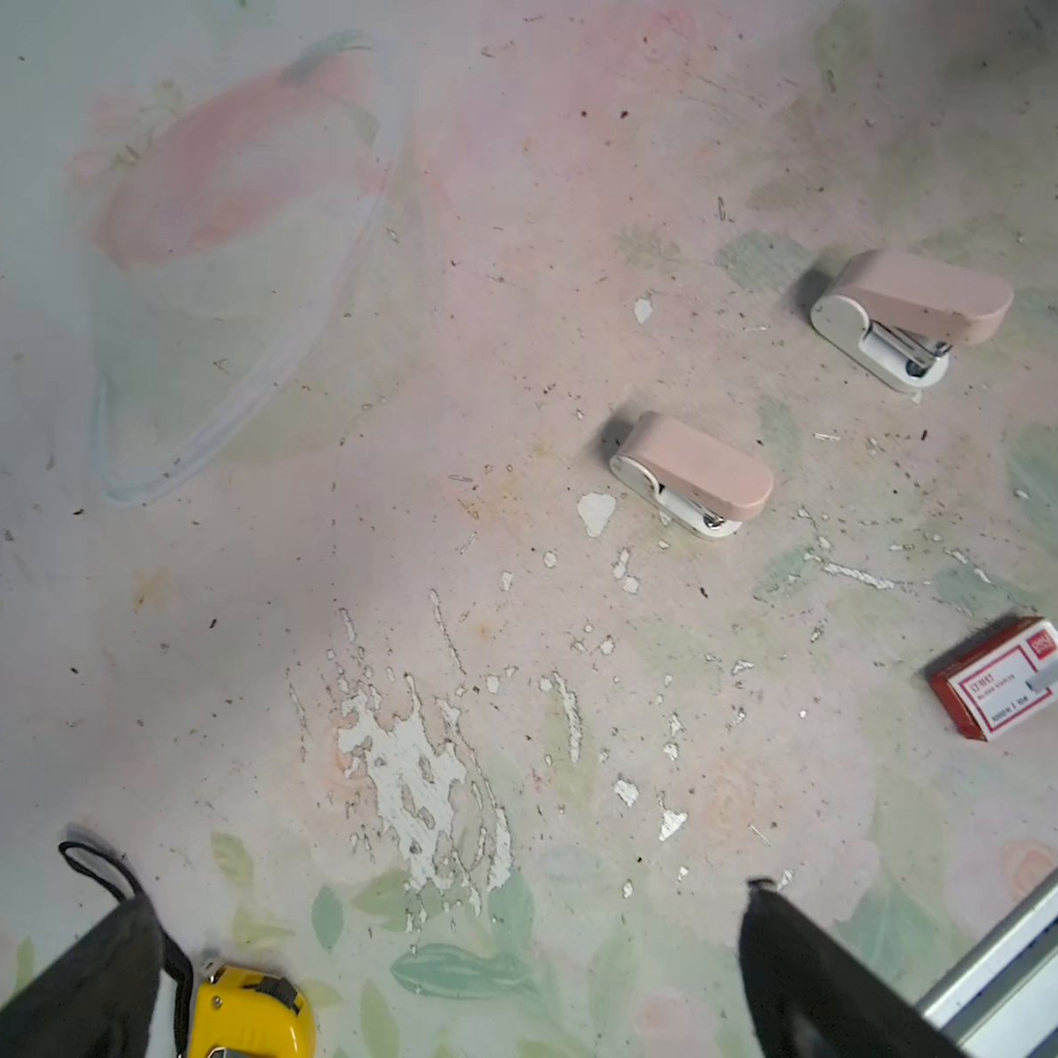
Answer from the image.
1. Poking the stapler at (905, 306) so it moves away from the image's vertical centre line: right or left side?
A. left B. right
A. left
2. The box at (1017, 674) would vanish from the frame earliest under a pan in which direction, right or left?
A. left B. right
A. left
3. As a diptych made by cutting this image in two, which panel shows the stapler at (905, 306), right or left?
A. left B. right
B. right
